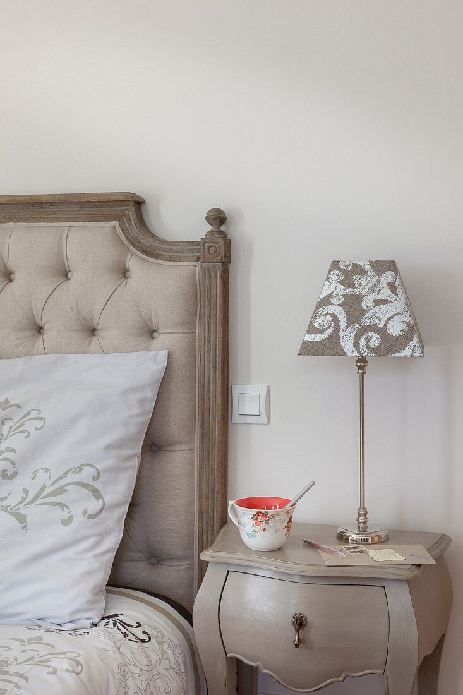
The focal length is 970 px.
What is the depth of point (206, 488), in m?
2.008
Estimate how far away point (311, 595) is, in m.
1.712
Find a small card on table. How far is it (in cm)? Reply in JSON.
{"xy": [378, 556], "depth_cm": 173.6}
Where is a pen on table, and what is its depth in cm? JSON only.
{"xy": [324, 548], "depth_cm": 179.0}
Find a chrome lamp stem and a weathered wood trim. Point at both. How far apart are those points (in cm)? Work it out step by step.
Chrome lamp stem: pixel (361, 517), depth ≈ 186.5 cm
Weathered wood trim: pixel (211, 386), depth ≈ 202.1 cm
Gap across the image ≈ 38.0 cm
Depth gap = 202.1 - 186.5 = 15.6 cm
Total distance = √(gap across the image² + depth gap²) = √(38.0² + 15.6²) = 41.1 cm
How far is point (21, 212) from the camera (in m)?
2.140
